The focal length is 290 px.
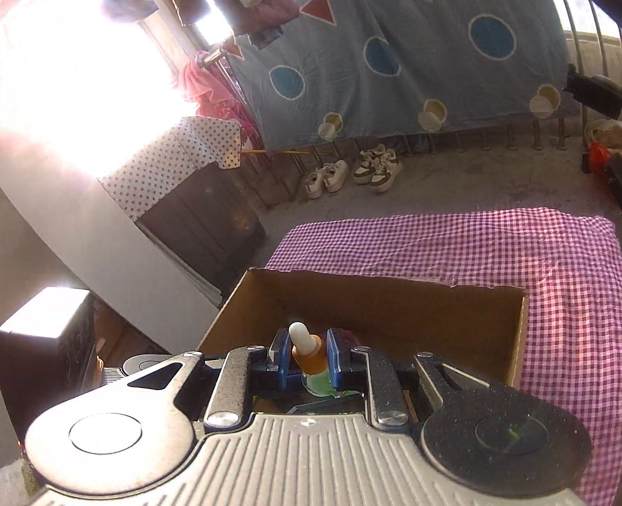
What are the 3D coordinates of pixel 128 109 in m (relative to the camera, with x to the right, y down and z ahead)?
(-1.047, -0.905, 1.267)

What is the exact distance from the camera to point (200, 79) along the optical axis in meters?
1.382

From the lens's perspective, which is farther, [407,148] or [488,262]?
[407,148]

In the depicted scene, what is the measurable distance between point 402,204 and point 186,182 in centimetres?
90.8

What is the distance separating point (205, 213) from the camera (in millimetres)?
1165

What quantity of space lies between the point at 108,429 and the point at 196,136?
122.9 cm

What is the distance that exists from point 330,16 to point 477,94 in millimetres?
728

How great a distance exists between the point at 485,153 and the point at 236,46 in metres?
1.385

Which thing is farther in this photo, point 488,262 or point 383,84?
point 383,84

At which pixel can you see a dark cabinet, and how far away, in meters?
[206,218], 1.176 meters

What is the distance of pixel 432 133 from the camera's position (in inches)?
48.78

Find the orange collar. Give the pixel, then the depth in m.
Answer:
(309, 358), 0.124 m

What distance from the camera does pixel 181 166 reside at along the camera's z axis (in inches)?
40.43

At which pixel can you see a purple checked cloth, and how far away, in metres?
(486, 245), 0.320 metres

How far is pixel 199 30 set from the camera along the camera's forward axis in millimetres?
1357

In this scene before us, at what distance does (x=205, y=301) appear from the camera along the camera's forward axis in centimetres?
112.4

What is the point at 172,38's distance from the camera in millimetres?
1346

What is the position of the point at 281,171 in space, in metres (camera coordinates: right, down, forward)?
(-0.173, -0.596, 1.767)

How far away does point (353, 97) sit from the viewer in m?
1.223

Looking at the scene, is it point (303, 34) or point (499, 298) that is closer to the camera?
point (499, 298)
